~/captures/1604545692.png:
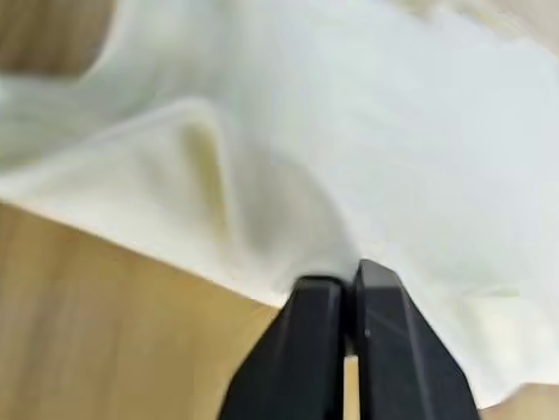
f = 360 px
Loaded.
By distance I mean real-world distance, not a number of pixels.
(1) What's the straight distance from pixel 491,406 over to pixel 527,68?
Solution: ~32.5cm.
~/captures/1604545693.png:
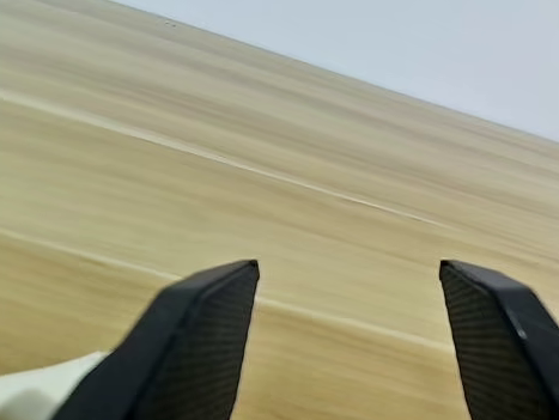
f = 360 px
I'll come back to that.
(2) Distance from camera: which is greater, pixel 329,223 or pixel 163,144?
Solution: Pixel 163,144.
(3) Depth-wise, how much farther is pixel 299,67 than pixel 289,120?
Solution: ~14.3cm.
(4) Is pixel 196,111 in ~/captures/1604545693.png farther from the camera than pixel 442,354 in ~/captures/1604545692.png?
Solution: Yep.
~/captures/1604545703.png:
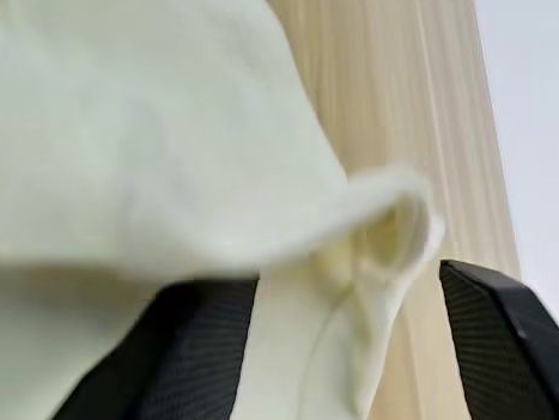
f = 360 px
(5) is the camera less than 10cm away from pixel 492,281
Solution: Yep.
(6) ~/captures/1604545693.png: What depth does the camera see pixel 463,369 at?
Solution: ~7.8cm.
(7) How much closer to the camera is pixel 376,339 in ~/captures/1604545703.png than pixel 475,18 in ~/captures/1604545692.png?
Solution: 20.7cm.
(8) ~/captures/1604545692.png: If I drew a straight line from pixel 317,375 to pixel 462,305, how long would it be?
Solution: ~18.6cm.
